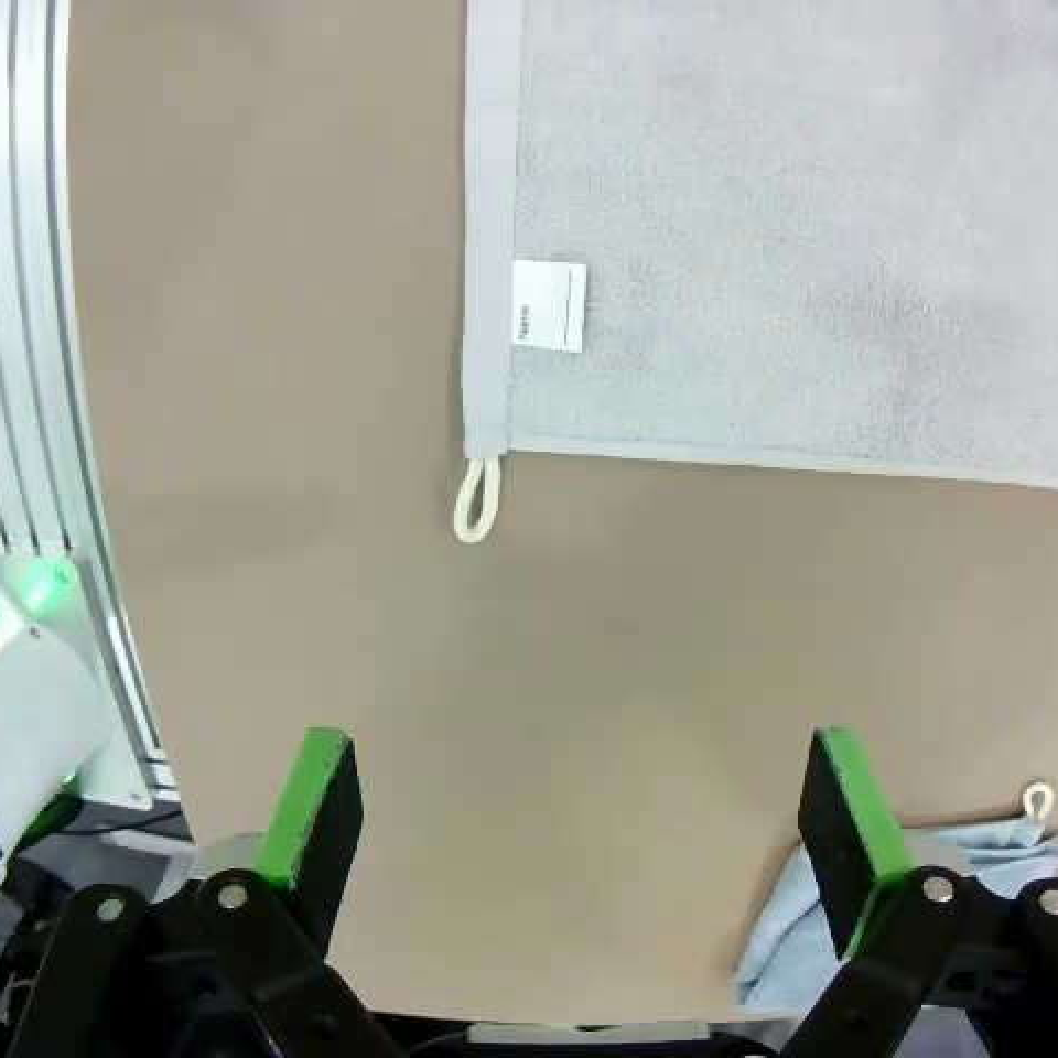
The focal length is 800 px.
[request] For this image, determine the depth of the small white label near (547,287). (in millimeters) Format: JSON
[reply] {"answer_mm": 276}
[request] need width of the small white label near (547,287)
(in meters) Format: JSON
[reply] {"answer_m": 0.025}
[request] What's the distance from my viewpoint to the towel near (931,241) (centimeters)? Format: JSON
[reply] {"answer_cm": 26.2}
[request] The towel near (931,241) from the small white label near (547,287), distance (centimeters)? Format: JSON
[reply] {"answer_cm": 14.6}
